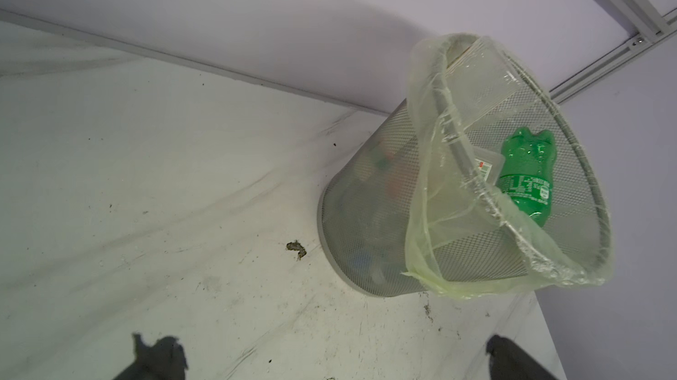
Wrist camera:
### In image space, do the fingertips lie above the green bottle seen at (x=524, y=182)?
No.

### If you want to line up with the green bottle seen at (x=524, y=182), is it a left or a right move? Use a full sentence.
With the gripper as reference, the green bottle seen at (x=524, y=182) sits to the right.

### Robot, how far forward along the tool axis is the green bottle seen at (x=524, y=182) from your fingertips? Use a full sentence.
In the gripper's forward direction, the gap from the tips to the green bottle seen at (x=524, y=182) measures 25.8 cm.

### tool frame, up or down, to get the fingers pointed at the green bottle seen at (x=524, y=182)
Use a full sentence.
For pointing at the green bottle seen at (x=524, y=182), the required vertical shift in the gripper's frame is down.

